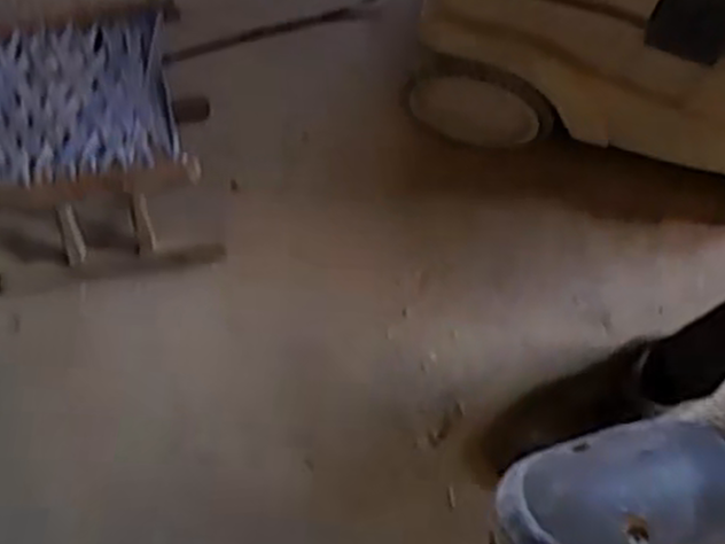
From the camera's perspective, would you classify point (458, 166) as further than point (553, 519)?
Yes

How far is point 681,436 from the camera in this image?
1.005 ft

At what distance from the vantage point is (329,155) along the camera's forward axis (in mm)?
1205

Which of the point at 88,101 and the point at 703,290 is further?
the point at 703,290

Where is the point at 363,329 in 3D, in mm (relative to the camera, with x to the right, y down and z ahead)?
(1, 74, 1139)

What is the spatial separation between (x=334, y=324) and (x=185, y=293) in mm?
193

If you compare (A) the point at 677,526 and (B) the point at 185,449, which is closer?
(A) the point at 677,526

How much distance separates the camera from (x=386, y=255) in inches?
46.04

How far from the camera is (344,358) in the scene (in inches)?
44.30

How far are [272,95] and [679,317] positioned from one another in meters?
0.628

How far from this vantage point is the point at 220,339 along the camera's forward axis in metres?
1.116

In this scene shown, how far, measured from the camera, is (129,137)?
96.2cm

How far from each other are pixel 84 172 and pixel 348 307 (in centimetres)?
37.2

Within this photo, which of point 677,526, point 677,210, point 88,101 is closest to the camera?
point 677,526

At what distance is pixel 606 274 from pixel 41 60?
742 mm

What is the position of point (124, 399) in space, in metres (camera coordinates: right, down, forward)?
(-0.284, 0.152, 1.068)

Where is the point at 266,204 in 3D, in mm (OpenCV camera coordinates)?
(-128, -90, 1181)

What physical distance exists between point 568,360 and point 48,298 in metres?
0.683

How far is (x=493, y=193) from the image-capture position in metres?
1.176

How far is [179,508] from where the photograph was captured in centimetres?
104.7

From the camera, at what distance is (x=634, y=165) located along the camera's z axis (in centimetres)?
116.4

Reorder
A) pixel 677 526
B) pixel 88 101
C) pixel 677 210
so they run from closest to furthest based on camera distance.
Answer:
pixel 677 526
pixel 88 101
pixel 677 210

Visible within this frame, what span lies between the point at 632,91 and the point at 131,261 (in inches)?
26.34
